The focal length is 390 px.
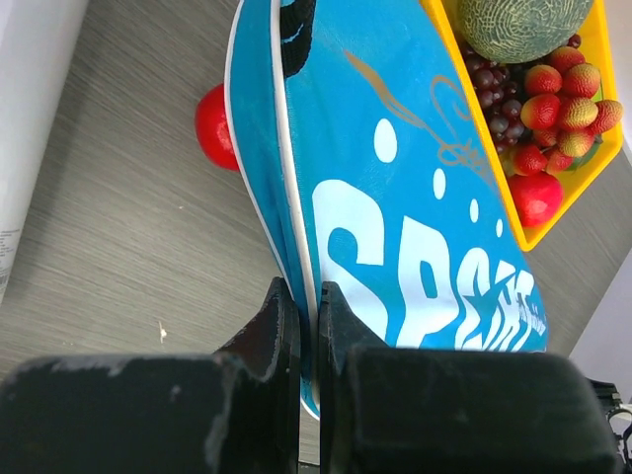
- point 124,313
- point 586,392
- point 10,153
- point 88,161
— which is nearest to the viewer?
point 586,392

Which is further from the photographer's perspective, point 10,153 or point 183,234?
point 183,234

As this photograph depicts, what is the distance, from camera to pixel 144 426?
0.109 ft

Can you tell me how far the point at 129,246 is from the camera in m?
0.345

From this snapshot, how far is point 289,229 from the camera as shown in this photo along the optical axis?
0.122 metres

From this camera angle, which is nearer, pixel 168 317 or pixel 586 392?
pixel 586 392

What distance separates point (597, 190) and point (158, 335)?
76.0 cm

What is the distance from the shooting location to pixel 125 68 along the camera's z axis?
0.309 metres

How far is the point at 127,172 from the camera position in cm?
32.9

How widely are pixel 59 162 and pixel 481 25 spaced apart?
39.0 centimetres

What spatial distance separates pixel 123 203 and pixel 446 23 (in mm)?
344

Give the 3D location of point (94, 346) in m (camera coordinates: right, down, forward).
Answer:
(-0.204, 0.098, 0.353)

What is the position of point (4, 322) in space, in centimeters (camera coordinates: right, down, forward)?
(-25.6, 6.8, 31.4)

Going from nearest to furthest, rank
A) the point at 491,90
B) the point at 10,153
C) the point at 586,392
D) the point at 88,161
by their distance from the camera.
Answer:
the point at 586,392
the point at 10,153
the point at 88,161
the point at 491,90

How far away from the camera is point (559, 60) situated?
0.441m

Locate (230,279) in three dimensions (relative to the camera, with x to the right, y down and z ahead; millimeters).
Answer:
(-89, 42, 400)

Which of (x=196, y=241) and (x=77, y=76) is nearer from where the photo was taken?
(x=77, y=76)

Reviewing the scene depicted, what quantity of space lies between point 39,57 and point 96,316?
0.213 m

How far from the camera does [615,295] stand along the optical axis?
815 millimetres

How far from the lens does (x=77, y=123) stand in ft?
0.996

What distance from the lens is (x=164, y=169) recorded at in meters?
0.343

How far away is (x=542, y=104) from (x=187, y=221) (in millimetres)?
399

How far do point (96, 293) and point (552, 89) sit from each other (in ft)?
1.697
